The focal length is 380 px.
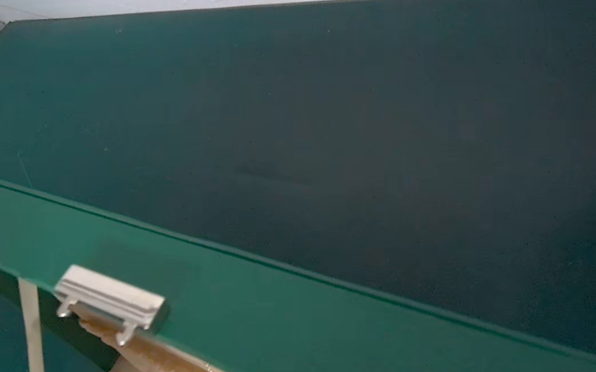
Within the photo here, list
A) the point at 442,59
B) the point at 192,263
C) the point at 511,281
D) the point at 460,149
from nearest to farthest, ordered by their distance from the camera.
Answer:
1. the point at 192,263
2. the point at 511,281
3. the point at 460,149
4. the point at 442,59

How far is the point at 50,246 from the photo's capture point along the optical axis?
0.344ft

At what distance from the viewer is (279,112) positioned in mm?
361

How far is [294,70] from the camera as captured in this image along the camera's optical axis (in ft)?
1.23

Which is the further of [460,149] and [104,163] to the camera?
[104,163]

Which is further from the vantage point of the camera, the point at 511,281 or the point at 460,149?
the point at 460,149

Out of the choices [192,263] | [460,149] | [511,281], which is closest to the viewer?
[192,263]

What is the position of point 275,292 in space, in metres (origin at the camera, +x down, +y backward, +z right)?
(0.024, -0.090, -0.006)

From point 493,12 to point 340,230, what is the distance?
0.656 ft

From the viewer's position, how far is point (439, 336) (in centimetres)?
8.2

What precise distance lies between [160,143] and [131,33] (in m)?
0.15

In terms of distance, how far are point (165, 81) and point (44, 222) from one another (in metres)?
0.32

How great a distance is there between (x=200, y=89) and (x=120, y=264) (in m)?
0.32

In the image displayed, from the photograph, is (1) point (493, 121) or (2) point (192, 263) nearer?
(2) point (192, 263)

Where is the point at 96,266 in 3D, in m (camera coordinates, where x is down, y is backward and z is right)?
(0.021, -0.098, -0.057)

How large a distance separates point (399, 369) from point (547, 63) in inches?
12.57

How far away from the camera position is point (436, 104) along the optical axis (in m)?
0.34

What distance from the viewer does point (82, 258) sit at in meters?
0.10

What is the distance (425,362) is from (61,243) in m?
0.10

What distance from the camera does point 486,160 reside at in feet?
1.03

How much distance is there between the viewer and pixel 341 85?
360 millimetres

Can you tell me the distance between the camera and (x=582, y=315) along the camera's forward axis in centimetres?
26.8

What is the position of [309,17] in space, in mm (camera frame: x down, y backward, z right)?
(-146, -396, 5)
